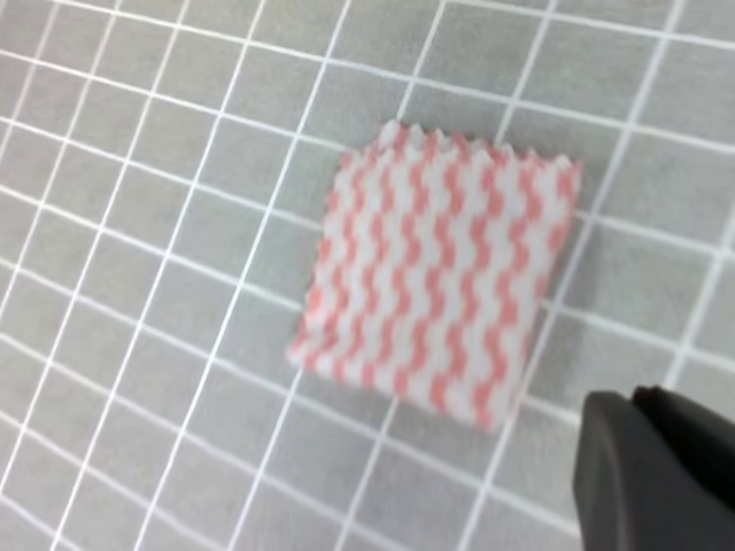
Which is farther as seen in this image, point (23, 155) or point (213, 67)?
point (23, 155)

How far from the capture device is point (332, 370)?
0.309 m

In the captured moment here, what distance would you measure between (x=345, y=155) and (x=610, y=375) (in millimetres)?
151

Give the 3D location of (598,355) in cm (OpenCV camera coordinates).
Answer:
(9.2, 2.2, 26.6)

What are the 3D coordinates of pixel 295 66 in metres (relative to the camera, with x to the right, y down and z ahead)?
(-0.029, -0.113, 0.343)

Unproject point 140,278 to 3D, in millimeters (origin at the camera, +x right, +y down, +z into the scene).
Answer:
(-110, -9, 362)

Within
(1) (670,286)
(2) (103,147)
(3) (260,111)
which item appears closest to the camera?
(1) (670,286)

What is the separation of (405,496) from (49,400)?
0.668 feet

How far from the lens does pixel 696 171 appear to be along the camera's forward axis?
0.860 feet

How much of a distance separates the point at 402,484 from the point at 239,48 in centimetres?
23.0

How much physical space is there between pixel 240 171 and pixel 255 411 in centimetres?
11.8

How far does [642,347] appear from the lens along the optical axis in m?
0.260

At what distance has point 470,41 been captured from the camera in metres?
0.307

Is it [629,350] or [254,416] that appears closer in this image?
[629,350]

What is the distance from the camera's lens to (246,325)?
0.332 metres

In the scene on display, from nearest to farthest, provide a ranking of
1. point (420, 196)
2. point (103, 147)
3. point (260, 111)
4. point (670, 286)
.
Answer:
point (670, 286) < point (420, 196) < point (260, 111) < point (103, 147)

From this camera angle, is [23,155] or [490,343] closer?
[490,343]

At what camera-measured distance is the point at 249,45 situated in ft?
1.171

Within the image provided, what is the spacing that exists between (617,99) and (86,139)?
278 millimetres

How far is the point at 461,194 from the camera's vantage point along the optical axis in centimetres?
29.6

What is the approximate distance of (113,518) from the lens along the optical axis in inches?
13.57

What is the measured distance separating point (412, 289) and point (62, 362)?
19.9 cm

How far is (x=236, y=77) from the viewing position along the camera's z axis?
1.172 ft
